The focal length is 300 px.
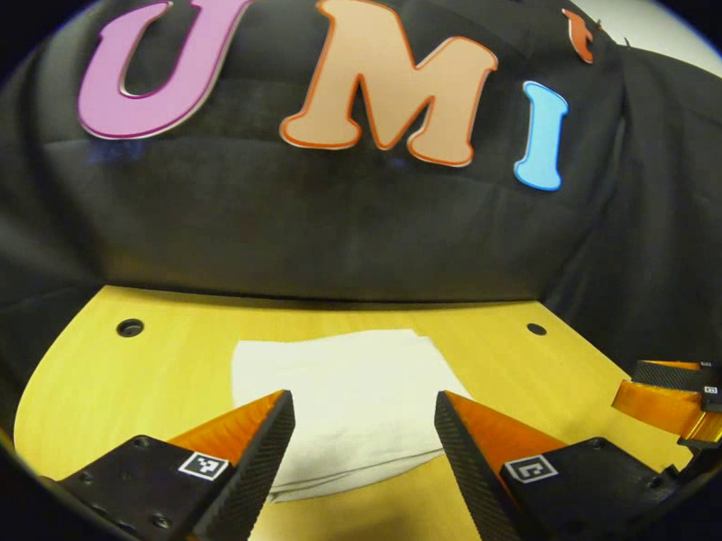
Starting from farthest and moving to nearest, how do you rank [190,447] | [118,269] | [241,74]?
1. [118,269]
2. [241,74]
3. [190,447]

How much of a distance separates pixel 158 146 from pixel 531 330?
0.846 meters

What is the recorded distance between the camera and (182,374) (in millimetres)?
333

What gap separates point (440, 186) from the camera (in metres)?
0.467

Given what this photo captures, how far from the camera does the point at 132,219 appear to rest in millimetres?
359

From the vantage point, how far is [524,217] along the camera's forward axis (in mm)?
541

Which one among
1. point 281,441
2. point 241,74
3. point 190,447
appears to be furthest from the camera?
point 241,74

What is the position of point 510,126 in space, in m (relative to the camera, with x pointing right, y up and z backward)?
(0.274, 0.305, -0.431)

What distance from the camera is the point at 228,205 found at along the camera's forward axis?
1.303 feet

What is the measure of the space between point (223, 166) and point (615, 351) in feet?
3.273

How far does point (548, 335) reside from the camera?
59.8cm

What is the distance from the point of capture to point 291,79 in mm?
309

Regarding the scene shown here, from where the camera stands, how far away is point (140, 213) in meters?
0.358

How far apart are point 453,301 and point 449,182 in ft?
1.011

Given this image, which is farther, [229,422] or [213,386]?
[213,386]

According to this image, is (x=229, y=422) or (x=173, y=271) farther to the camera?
(x=173, y=271)

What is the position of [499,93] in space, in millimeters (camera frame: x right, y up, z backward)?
(243, 359, -391)

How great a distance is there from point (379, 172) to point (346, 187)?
58mm

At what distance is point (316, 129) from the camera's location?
14.25 inches

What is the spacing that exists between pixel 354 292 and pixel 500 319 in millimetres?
362

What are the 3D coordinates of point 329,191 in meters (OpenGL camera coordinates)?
(-0.048, 0.136, -0.426)

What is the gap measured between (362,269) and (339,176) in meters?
0.192

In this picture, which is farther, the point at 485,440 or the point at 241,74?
the point at 241,74
